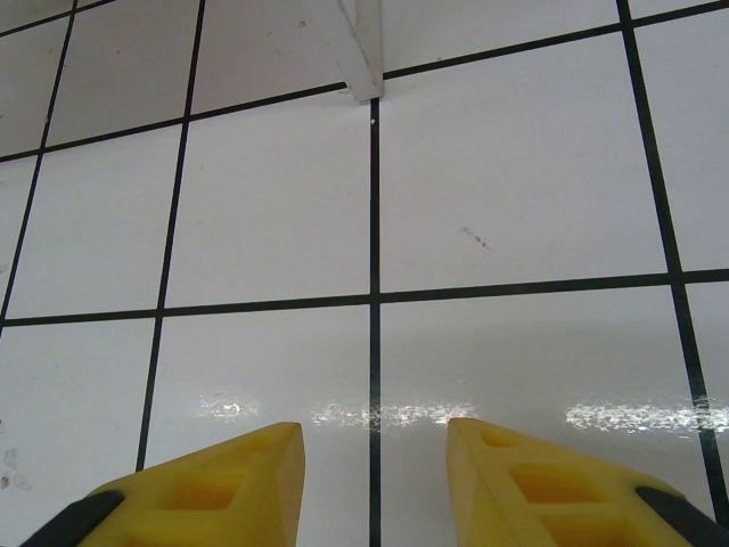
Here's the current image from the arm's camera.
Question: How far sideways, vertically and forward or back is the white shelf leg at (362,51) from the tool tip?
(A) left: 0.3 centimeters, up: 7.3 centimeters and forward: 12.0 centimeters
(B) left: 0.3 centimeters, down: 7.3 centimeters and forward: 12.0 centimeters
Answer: (A) left: 0.3 centimeters, up: 7.3 centimeters and forward: 12.0 centimeters

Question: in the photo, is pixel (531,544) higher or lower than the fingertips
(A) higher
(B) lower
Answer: (B) lower

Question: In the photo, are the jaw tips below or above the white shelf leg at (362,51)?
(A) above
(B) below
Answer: (B) below

